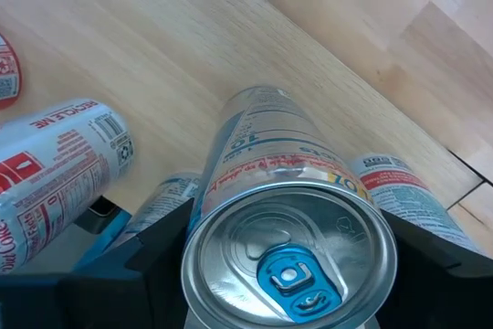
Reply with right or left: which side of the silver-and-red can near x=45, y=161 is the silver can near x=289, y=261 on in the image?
right
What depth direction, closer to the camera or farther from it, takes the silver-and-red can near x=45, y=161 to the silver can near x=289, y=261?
closer
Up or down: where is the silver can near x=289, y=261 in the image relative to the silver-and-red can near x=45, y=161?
down
